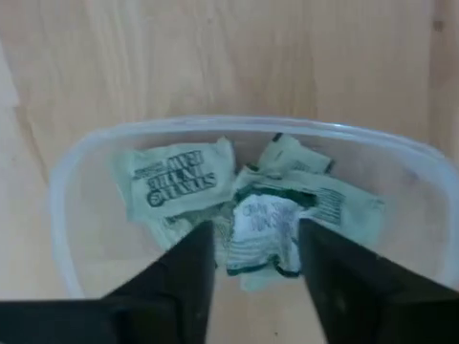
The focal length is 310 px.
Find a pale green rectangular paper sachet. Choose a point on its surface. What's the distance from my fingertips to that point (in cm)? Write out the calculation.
Where the fingertips would meet: pixel (253, 229), depth ≈ 11.0 cm
Pale green rectangular paper sachet: pixel (175, 178), depth ≈ 12.9 cm
Forward = object depth - fingertip depth = 12.9 - 11.0 = 1.9 cm
Right of the fingertips ≈ -3.1 cm
Down from the fingertips ≈ -1.8 cm
Distance = sqrt(forward^2 + right^2 + down^2) = sqrt(1.9^2 + (-3.1)^2 + (-1.8)^2) = 4.1 cm
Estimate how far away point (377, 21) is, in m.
0.118
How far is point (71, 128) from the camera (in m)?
0.149
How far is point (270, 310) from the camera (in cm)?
16.3
